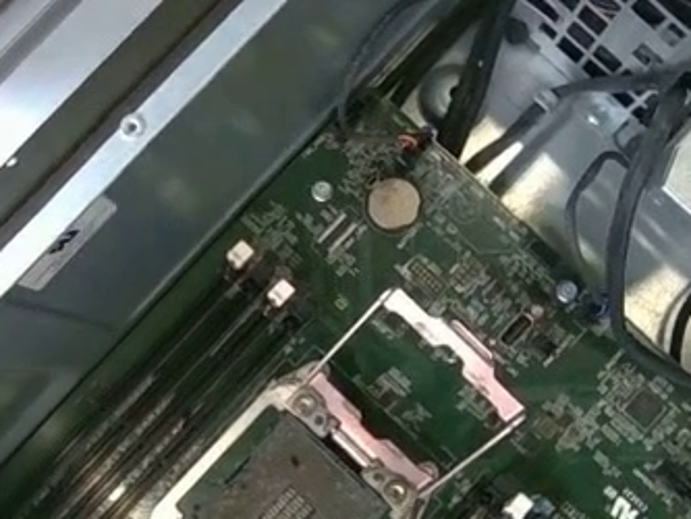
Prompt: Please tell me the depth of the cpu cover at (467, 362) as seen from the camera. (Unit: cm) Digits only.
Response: 26.5

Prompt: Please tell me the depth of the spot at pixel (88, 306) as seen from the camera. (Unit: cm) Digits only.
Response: 25.5

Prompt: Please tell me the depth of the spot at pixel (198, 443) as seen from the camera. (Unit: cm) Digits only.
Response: 30.4

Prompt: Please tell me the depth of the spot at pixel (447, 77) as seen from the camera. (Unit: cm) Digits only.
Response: 34.3

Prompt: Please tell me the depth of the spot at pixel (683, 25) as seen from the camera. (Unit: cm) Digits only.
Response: 26.9

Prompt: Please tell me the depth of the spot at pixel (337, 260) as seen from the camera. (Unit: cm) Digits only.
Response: 31.6

